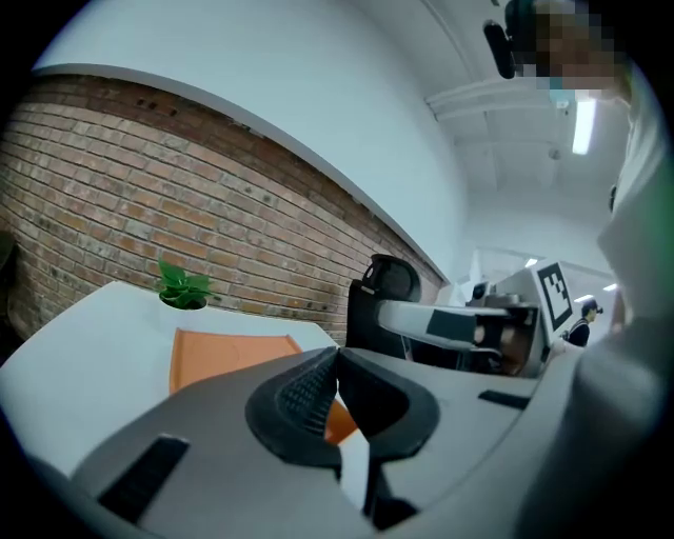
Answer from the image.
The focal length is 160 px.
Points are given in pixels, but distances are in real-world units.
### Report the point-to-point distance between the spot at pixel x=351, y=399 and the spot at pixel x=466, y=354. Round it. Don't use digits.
eleven centimetres

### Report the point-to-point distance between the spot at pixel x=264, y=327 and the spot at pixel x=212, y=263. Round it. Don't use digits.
thirty-four centimetres

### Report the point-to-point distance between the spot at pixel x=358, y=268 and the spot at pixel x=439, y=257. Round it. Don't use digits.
one hundred thirteen centimetres

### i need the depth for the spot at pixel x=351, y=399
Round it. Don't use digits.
nine centimetres

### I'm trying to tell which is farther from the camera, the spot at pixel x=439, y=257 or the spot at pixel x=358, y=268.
the spot at pixel x=439, y=257

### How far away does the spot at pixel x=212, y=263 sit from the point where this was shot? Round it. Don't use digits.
fifty-four centimetres

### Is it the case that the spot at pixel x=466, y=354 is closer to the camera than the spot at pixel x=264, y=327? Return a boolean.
true

